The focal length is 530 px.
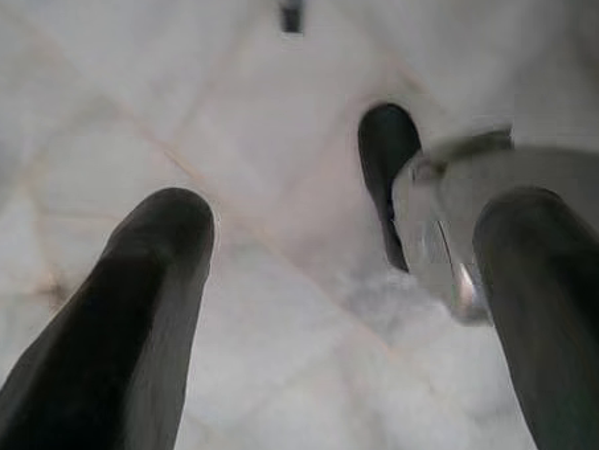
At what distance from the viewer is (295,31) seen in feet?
1.95

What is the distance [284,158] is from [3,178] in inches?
13.37

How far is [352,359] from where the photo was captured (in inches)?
25.11

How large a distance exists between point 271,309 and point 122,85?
314mm

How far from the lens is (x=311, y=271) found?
627mm

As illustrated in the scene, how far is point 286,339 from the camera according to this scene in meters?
0.64

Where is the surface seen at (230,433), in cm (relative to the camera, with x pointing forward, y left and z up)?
(65.6, 8.3, -25.4)

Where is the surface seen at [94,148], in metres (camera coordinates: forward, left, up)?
(0.623, 0.241, 0.089)

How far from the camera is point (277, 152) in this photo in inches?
24.11

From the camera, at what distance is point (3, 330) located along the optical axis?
659 mm

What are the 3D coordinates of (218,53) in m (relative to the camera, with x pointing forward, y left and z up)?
(0.599, 0.092, 0.195)

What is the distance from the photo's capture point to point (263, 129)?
0.61 meters

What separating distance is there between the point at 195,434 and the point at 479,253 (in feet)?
2.06

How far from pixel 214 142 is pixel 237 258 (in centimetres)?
13.9

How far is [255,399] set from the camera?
2.130 feet

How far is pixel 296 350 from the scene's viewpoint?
640 millimetres

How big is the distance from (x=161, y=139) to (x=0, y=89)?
0.20m

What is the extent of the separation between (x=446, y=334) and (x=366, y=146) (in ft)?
0.79
